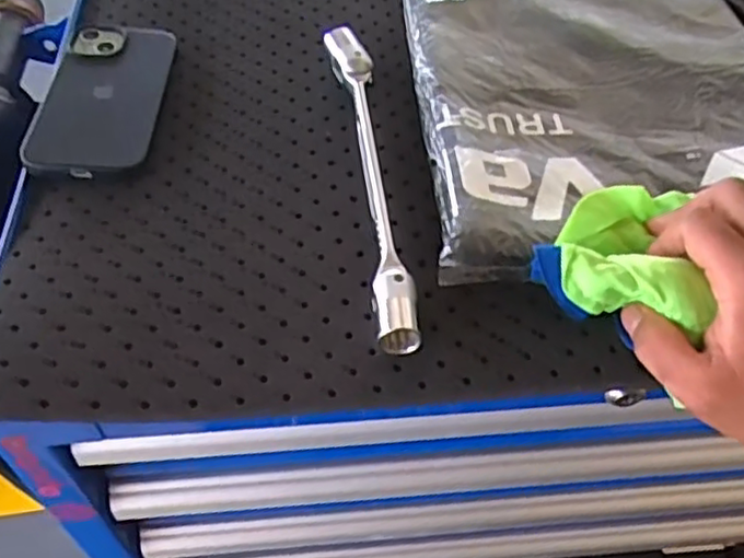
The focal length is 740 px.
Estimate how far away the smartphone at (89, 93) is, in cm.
49.0
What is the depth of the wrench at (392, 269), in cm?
45.2
